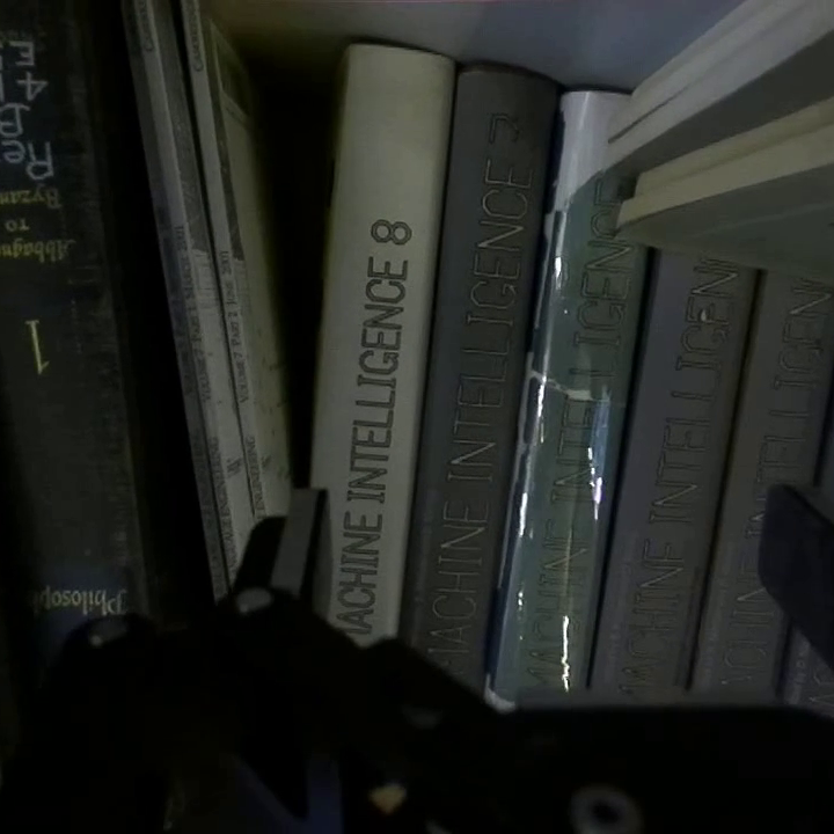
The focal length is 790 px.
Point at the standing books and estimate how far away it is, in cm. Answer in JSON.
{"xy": [672, 441], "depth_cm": 31.5}
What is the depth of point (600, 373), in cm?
30.9
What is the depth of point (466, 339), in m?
0.310
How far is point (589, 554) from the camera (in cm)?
32.3
